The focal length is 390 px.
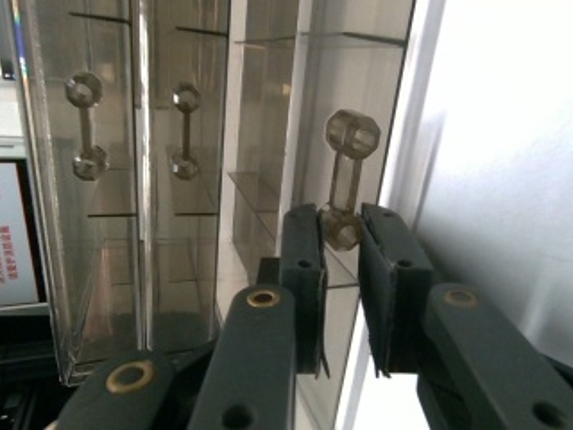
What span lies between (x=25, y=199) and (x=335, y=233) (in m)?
1.291

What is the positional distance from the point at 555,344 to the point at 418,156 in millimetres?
54

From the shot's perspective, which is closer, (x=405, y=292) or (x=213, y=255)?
(x=405, y=292)

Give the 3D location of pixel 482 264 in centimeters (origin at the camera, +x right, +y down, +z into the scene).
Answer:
(4.4, 1.1, 8.6)

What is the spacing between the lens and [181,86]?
5.61 inches

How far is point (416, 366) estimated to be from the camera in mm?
75

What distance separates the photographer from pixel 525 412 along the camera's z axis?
4.3 cm

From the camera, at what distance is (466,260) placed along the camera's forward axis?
0.090 m

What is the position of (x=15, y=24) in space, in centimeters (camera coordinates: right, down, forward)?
(-8.5, -6.0, 12.4)

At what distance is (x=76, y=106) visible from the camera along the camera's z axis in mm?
136

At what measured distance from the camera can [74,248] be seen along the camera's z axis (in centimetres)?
15.6

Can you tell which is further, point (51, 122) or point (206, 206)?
point (206, 206)

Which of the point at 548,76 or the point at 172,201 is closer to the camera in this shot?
the point at 548,76

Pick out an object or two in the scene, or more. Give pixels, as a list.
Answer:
- drawer handle [348,183]

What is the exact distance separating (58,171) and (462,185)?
0.135 metres

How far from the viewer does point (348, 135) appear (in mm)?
86

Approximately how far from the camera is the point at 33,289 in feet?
4.152

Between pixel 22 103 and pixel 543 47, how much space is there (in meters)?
0.149
